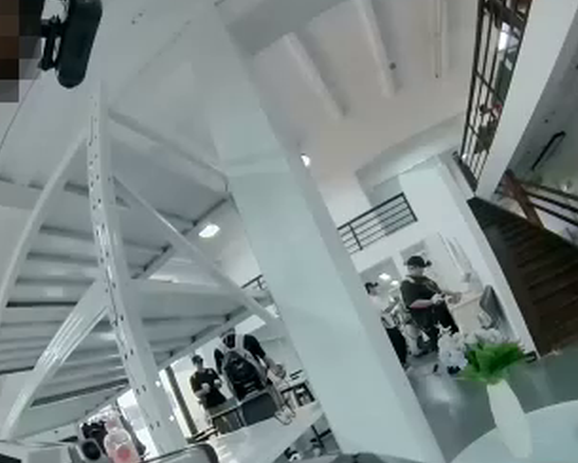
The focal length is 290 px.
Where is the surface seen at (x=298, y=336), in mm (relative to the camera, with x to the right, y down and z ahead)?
(20, 290, 762)

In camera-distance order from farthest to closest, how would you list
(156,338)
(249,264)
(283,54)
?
1. (249,264)
2. (283,54)
3. (156,338)

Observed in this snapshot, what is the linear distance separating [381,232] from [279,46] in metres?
4.279

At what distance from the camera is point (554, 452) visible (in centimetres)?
33.5

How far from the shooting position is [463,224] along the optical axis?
2.418 m

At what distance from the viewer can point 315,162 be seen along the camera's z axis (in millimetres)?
7216

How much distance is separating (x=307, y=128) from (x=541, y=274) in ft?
19.472

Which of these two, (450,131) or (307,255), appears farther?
(450,131)

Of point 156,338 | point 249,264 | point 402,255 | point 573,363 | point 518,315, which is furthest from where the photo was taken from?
point 249,264

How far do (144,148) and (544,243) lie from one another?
14.307 ft

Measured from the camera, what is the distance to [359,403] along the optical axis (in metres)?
0.638

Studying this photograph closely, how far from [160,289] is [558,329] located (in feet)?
9.924

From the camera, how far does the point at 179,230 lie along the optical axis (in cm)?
124.0

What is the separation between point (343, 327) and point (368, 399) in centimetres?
20.5

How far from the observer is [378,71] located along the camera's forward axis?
20.551 ft

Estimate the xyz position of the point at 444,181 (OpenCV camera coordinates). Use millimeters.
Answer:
(1423, -535, 2487)

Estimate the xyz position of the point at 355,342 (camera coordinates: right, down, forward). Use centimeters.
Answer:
(16.6, 28.3, 68.3)

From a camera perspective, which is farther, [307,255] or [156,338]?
[156,338]

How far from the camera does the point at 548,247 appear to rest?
283.7 centimetres

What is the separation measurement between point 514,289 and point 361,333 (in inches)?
86.65

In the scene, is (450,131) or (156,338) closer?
(156,338)

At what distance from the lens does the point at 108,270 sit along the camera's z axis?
0.487 metres

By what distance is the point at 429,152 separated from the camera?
6.524 meters
